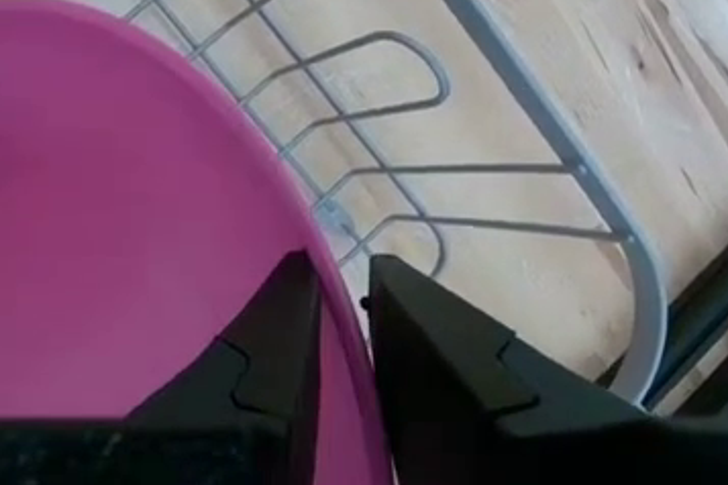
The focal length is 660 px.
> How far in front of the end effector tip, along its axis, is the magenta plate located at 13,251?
Approximately 2.9 centimetres.
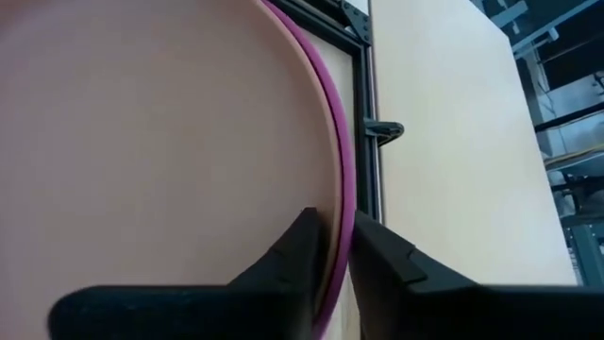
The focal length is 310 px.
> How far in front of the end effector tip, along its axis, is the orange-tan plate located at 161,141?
Approximately 4.2 centimetres.
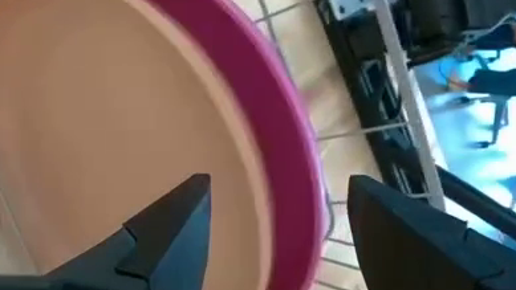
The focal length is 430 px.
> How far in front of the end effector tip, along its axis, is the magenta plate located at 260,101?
Approximately 4.8 centimetres.
